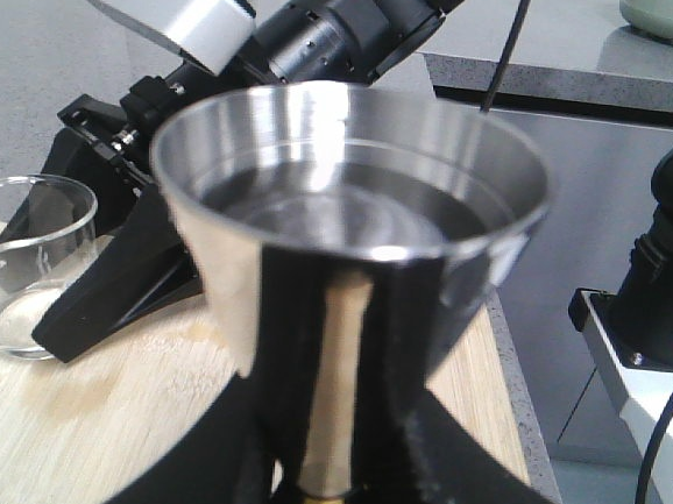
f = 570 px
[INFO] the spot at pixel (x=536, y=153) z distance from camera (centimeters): 8.3
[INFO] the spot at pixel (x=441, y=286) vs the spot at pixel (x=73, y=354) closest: spot at pixel (x=441, y=286)
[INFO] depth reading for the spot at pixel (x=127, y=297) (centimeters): 23.1
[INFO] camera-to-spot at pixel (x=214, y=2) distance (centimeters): 19.4
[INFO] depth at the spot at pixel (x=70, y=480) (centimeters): 19.9
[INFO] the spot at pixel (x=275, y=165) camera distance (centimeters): 9.6
